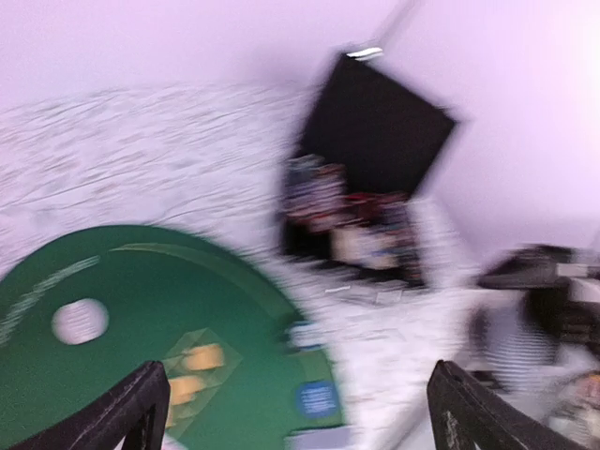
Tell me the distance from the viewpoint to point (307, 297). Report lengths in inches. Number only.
17.6
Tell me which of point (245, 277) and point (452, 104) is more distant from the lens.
point (452, 104)
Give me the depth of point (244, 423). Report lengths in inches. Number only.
12.1
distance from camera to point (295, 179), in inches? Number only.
20.4
